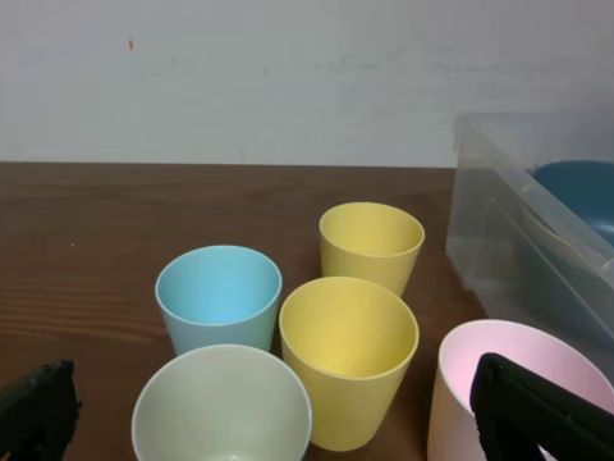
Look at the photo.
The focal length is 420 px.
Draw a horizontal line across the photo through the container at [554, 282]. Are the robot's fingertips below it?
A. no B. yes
B. yes
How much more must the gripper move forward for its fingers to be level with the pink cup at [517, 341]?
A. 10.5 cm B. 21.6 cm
A. 10.5 cm
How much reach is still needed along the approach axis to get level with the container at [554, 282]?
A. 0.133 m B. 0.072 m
A. 0.133 m
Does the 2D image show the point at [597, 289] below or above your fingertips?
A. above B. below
A. above
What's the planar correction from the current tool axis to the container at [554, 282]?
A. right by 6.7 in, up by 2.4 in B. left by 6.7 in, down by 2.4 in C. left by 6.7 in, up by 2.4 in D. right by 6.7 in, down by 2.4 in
D. right by 6.7 in, down by 2.4 in
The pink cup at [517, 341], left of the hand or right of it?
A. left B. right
B. right
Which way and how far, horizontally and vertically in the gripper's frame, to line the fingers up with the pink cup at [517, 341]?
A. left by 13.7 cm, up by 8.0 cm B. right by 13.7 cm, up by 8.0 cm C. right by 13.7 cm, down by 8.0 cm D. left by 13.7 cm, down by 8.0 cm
C. right by 13.7 cm, down by 8.0 cm
